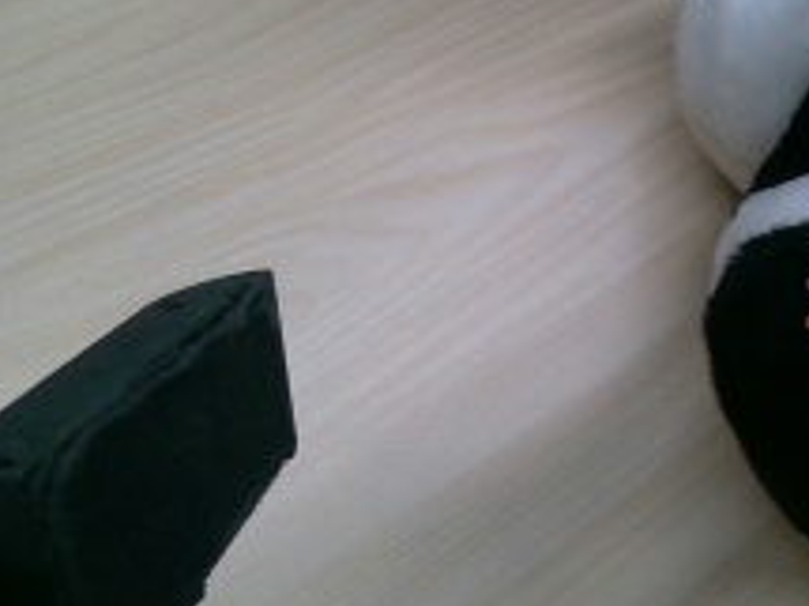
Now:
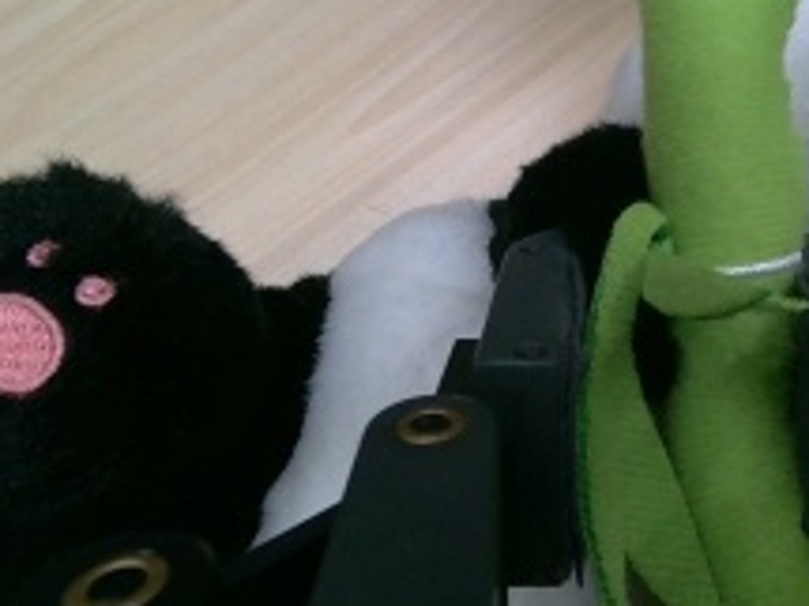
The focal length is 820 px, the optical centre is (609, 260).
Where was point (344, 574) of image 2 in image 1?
on the gripper
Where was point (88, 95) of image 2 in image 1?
out of view
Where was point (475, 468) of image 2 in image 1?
on the gripper
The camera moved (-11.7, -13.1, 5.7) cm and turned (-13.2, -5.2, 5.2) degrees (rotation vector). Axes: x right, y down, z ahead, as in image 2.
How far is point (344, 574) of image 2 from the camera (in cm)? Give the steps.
Same point in image 1: it moves with the camera, so can't triangulate
Depth ~ 5.4 cm
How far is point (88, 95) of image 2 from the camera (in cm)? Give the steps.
Same point in image 1: out of view, so can't triangulate
Depth ~ 24.0 cm
